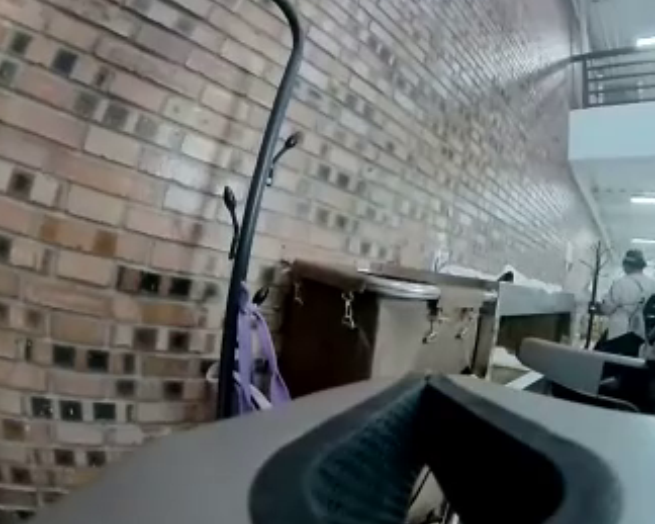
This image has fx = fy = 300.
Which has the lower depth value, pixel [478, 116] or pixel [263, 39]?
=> pixel [263, 39]
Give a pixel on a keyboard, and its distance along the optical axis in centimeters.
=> No keyboard in this image.
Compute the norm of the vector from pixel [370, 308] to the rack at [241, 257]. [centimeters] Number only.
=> 24
